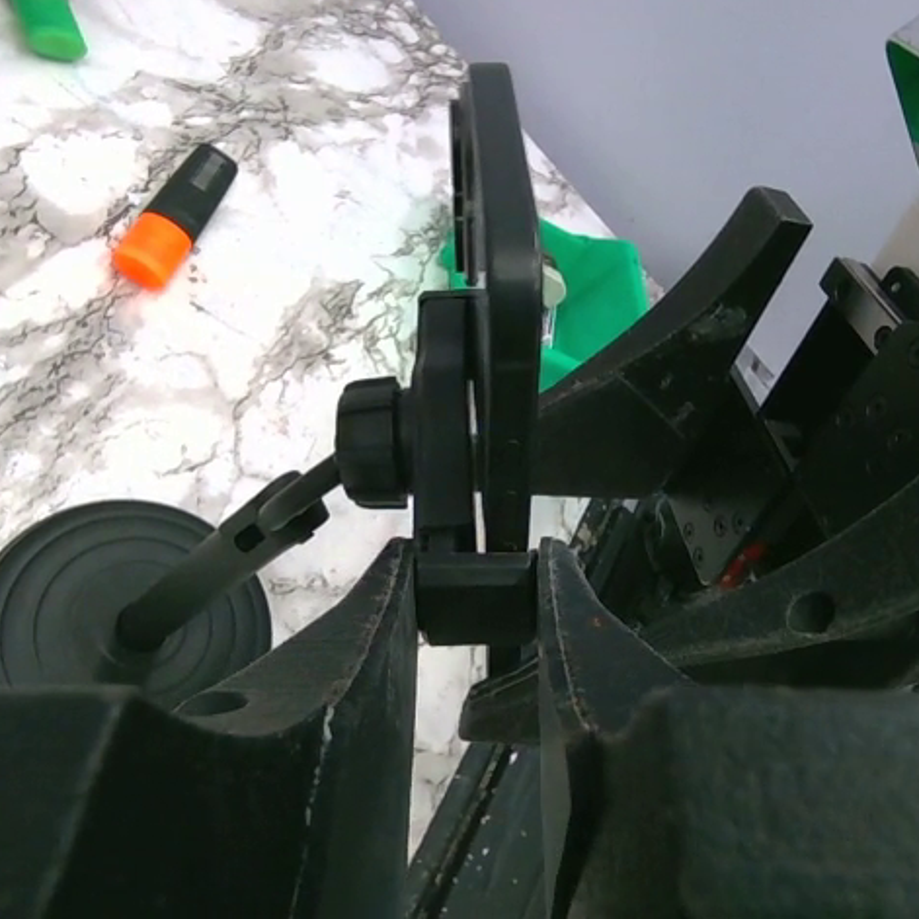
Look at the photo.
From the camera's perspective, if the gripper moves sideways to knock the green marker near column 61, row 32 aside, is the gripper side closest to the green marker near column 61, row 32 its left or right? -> Left.
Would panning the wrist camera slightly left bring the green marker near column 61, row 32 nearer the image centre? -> Yes.
